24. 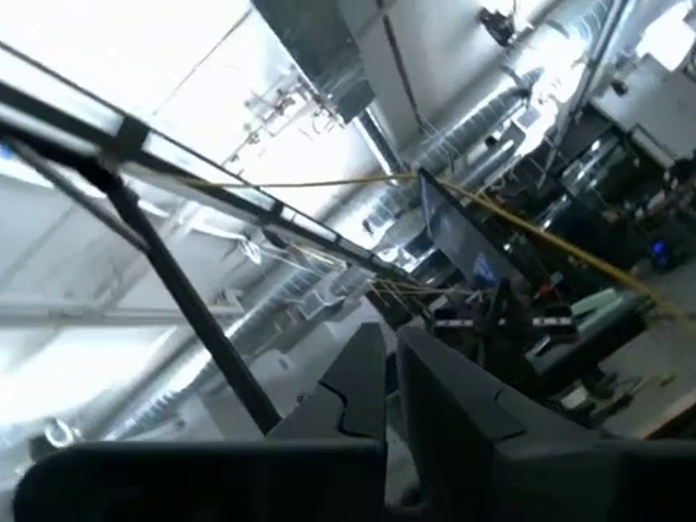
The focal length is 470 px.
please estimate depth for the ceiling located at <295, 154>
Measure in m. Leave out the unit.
3.30

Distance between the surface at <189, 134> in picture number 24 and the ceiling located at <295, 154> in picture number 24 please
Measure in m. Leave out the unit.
0.92

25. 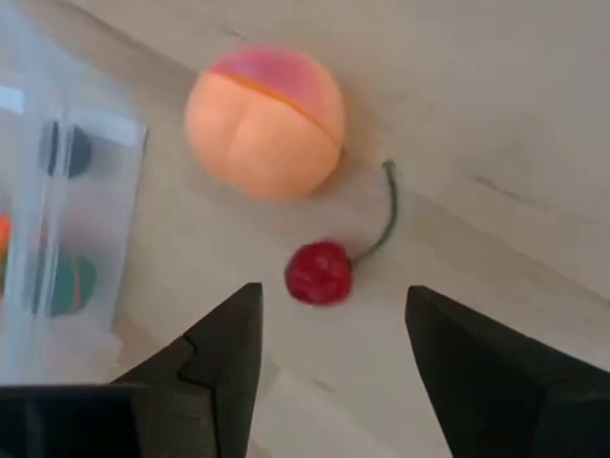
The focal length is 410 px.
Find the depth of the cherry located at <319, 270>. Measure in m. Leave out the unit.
0.15

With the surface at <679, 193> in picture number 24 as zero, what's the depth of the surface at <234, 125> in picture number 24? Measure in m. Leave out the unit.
-2.11

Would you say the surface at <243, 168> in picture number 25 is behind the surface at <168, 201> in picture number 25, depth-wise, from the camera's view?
No

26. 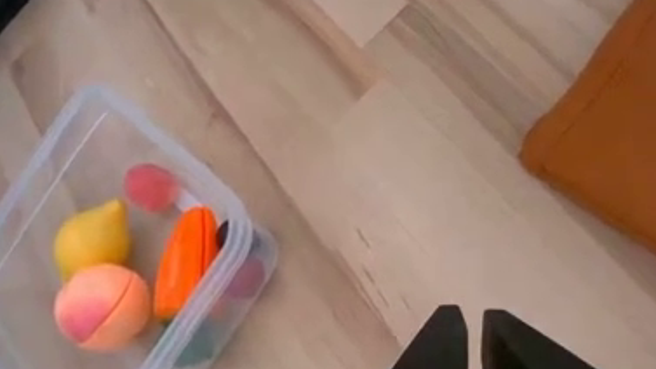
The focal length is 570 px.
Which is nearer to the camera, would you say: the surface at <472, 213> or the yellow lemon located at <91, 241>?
surface at <472, 213>

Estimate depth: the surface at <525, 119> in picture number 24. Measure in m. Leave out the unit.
4.79

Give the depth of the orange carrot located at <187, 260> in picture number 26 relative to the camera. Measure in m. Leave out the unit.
0.34

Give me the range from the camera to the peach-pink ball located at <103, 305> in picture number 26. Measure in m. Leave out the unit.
0.34

